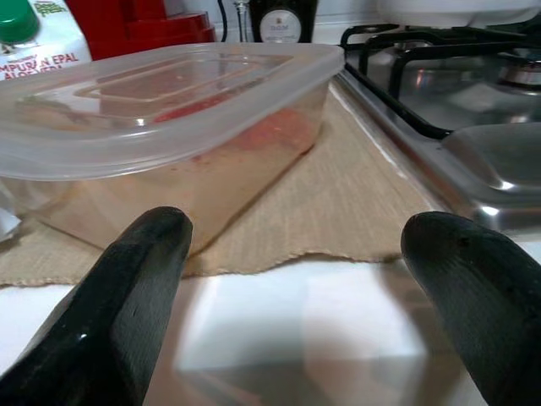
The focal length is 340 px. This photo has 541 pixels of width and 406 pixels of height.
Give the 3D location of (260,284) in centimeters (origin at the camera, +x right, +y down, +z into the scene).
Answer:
(-0.3, 3.1, 12.4)

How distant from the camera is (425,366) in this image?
0.100 meters

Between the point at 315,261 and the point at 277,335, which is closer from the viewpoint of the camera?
the point at 277,335

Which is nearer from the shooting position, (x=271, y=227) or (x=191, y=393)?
(x=191, y=393)

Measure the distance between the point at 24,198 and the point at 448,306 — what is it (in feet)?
0.515

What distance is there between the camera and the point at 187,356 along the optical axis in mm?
105

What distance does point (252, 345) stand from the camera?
105 millimetres

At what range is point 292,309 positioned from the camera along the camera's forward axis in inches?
4.48

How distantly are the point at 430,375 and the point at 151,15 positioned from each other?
436 millimetres

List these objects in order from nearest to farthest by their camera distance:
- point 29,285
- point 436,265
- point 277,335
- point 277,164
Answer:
1. point 436,265
2. point 277,335
3. point 29,285
4. point 277,164

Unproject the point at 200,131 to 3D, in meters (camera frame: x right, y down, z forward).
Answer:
(-0.021, -0.020, 0.104)

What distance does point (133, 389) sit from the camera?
63mm

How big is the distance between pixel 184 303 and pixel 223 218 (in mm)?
39

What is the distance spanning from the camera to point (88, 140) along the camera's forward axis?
0.313 feet

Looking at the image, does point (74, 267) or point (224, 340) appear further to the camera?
point (74, 267)

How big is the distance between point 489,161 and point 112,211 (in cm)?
16.9

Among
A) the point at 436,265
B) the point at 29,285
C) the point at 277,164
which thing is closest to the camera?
the point at 436,265

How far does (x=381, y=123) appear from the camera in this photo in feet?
0.810

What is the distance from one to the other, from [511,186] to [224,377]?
0.144m

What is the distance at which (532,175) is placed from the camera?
0.154 metres

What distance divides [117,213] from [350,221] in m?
0.093

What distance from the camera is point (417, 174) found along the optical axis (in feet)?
0.608

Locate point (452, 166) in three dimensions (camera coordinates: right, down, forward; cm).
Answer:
(9.5, -1.6, 17.5)
